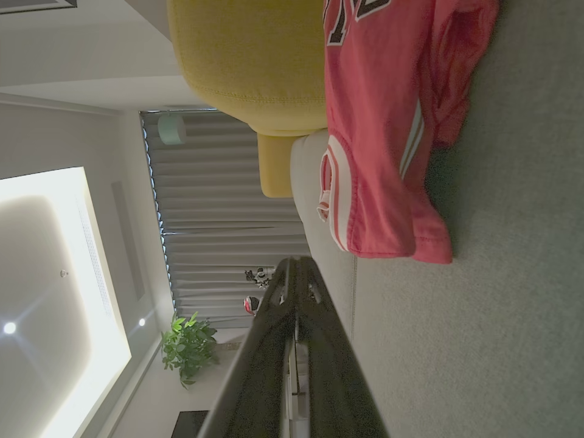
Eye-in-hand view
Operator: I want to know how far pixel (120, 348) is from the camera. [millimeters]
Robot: 3402
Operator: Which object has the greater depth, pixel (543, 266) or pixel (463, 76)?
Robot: pixel (463, 76)
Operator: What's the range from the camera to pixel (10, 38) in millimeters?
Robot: 1670
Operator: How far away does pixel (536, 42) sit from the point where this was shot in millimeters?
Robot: 133
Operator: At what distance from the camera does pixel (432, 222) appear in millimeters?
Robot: 182
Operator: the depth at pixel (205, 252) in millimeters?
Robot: 4117
